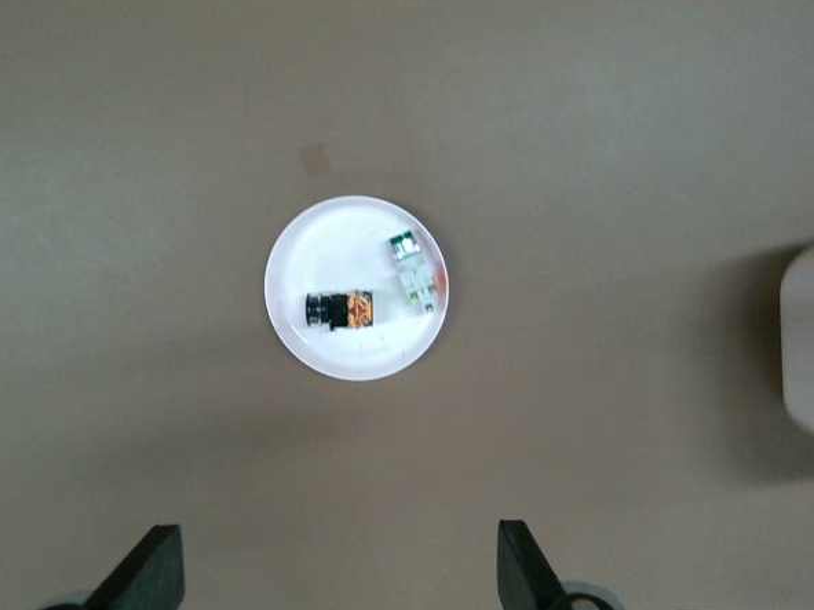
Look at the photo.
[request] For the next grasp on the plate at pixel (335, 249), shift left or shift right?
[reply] left
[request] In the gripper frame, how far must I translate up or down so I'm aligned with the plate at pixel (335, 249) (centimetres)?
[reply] 11 up
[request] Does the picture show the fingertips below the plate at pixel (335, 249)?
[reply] yes
